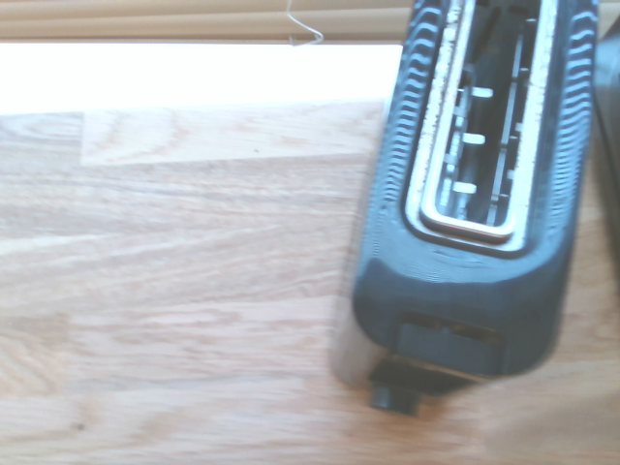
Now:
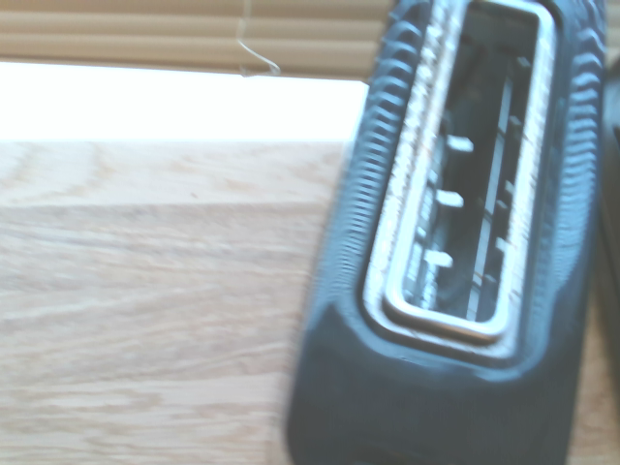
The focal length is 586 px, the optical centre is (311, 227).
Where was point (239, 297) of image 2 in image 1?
[299, 234]
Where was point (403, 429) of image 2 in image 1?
[436, 301]
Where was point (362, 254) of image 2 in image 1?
[403, 180]
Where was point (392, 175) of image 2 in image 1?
[425, 119]
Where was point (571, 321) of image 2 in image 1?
[565, 223]
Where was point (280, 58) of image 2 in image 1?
[323, 27]
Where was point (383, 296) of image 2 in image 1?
[419, 209]
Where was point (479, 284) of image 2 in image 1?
[495, 201]
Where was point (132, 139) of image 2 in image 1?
[201, 104]
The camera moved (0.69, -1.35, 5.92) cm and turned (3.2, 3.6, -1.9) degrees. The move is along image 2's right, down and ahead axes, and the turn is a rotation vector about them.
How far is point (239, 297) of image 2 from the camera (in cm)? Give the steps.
Same point in image 1: (299, 234)
Lens distortion: small
Corrected for the turn = (299, 234) rotated by (-3.2, -3.6, 1.9) degrees = (261, 266)
Disparity in y = 266 − 297 = -31 px
Pixels from centre = 266 − 227 = 39 px
Depth = (focal length × move down − pixels from centre × move ahead) ÷ disparity = (586 × (-1.35) − 39 × 5.92) ÷ (-31) = (-791.1 − 230.88) ÷ (-31) = -1021.98 ÷ (-31) = 33.0 cm
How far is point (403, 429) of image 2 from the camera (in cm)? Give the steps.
Same point in image 1: (436, 301)
Lens distortion: small
Corrected for the turn = (436, 301) rotated by (-3.2, -3.6, 1.9) degrees = (396, 337)
Disparity in y = 337 − 429 = -92 px
Pixels from centre = 337 − 227 = 110 px
Depth = (focal length × move down − pixels from centre × move ahead) ÷ disparity = (586 × (-1.35) − 110 × 5.92) ÷ (-92) = (-791.1 − 651.2) ÷ (-92) = -1442.3 ÷ (-92) = 15.7 cm
